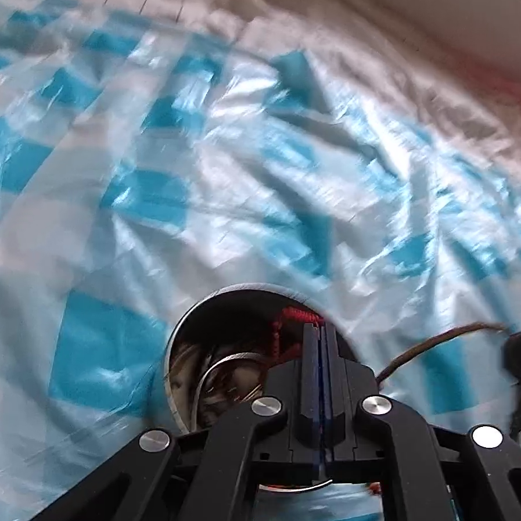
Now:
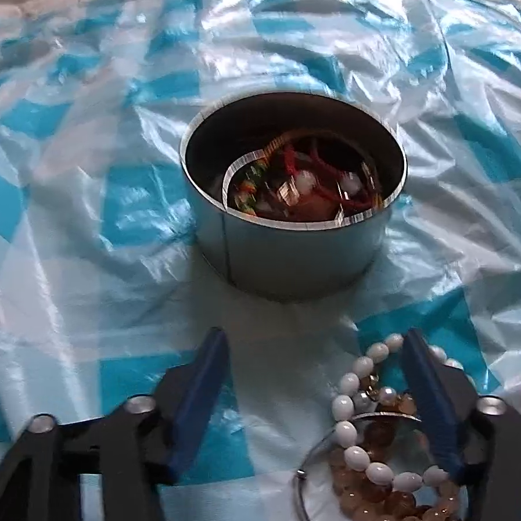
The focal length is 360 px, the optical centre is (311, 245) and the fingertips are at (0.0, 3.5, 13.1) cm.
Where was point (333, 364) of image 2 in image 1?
out of view
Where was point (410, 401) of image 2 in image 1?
out of view
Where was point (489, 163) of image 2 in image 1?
[437, 391]
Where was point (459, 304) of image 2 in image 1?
out of view
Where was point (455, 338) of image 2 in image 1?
out of view
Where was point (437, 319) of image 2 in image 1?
out of view
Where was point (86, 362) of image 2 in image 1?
[28, 510]
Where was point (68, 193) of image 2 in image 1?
[20, 301]
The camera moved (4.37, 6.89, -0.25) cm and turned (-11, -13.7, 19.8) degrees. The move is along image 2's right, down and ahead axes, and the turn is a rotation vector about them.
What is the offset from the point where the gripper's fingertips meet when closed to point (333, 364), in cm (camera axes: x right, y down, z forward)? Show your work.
Same point in image 1: out of view, so can't triangulate
Depth ≈ 14.4 cm
Right of the camera ≈ 0.9 cm
Down from the camera ≈ 5.0 cm
Offset = (right, down, depth) - fingertips = (0.9, 5.0, 14.4) - (0.0, 3.5, 13.1) = (0.9, 1.5, 1.3) cm
Between the fingers? maybe
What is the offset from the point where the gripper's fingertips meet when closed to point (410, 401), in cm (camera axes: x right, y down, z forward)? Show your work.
Same point in image 1: out of view, so can't triangulate
Depth ≈ 12.8 cm
Right of the camera ≈ 3.9 cm
Down from the camera ≈ 6.1 cm
Offset = (right, down, depth) - fingertips = (3.9, 6.1, 12.8) - (0.0, 3.5, 13.1) = (3.9, 2.6, -0.3) cm
Between the fingers? no
